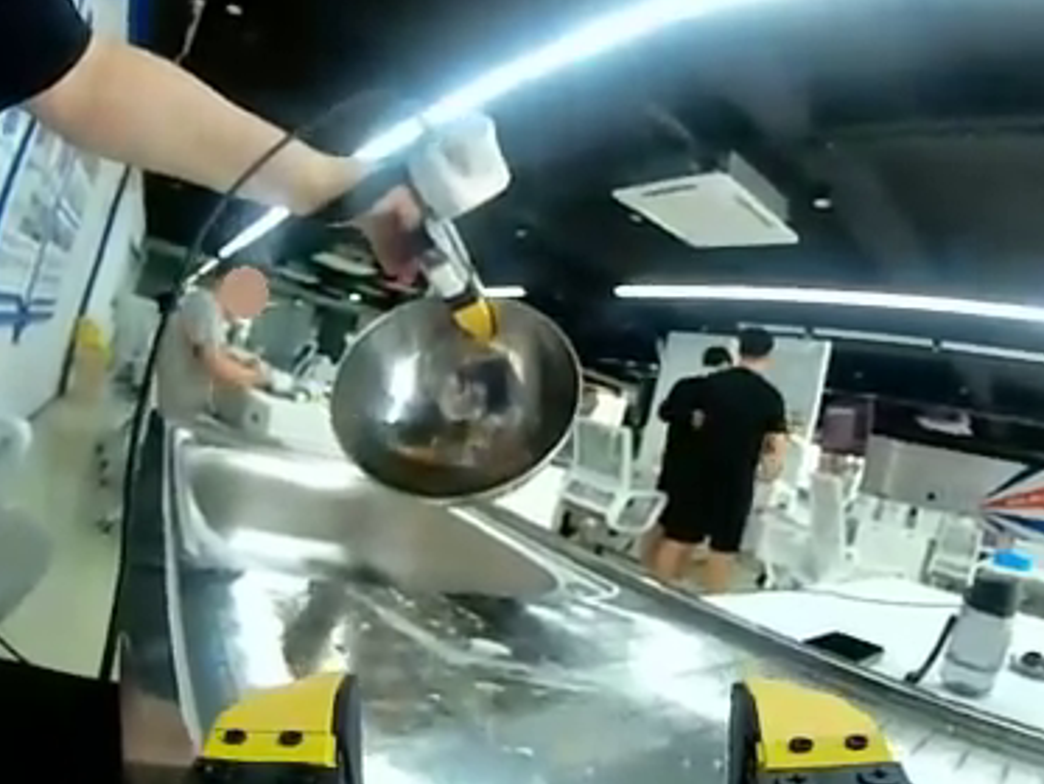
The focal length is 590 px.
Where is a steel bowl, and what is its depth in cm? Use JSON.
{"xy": [446, 415], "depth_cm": 52.3}
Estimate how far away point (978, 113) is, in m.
1.971
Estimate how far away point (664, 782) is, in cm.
20.0
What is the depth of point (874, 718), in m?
0.292
